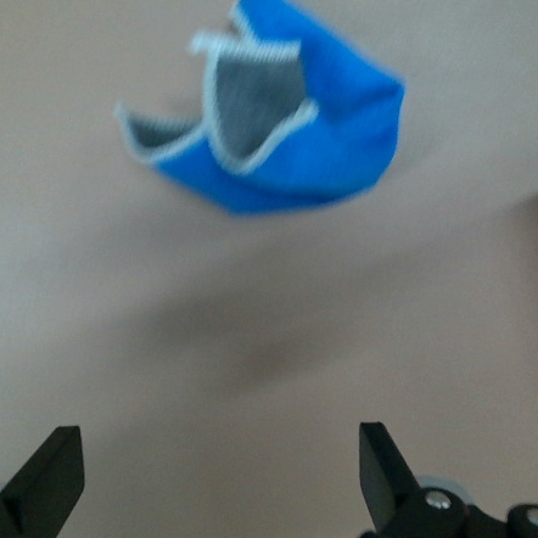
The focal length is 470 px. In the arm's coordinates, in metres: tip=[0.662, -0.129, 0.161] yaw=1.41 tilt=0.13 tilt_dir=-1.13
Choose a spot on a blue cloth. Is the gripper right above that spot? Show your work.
Blue cloth: pixel (297, 128)
Spot straight below the gripper: (261, 300)
Gap right in the picture ≈ 0.025 m
Gap up in the picture ≈ 0.107 m
Picture right, in the arm's axes = (cos(yaw), sin(yaw)) = (cos(1.41), sin(1.41)) = (0.160, 0.987)
Picture up, in the arm's axes = (-sin(yaw), cos(yaw)) = (-0.987, 0.160)
Move = gap right × picture right + gap up × picture up = 0.025 × (0.160, 0.987) + 0.107 × (-0.987, 0.160) = (-0.102, 0.042) m
New position = tip + move = (0.662, -0.129) + (-0.102, 0.042) = (0.560, -0.087) m
Length of the move = √((-0.102)² + 0.042²) = 0.110 m
Lined up (within 0.02 m)? 0.110 ≥ 0.02, so no
